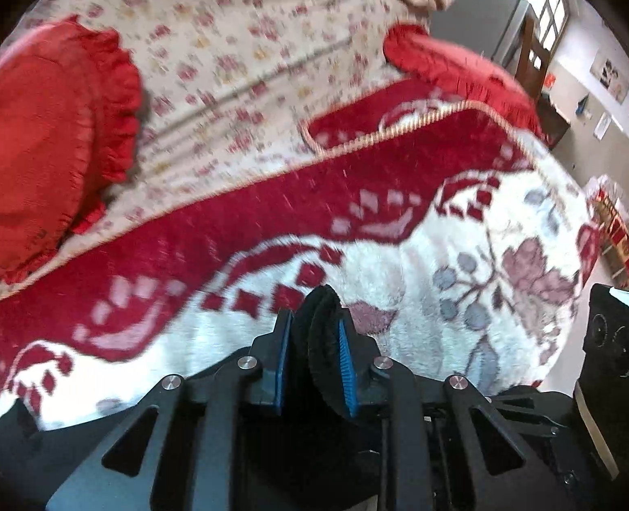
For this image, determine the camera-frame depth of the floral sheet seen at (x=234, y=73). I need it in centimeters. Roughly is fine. approx. 29 cm
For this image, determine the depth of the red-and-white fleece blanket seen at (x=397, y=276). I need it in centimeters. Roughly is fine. approx. 22 cm
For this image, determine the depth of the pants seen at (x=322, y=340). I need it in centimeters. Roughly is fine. approx. 12 cm
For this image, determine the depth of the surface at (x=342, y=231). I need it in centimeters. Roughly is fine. approx. 24 cm
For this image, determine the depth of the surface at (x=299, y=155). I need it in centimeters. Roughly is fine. approx. 37 cm
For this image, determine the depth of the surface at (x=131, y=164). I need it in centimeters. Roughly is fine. approx. 27 cm
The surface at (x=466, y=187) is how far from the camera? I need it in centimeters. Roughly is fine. approx. 29 cm
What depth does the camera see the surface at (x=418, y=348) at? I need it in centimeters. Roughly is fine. approx. 19 cm
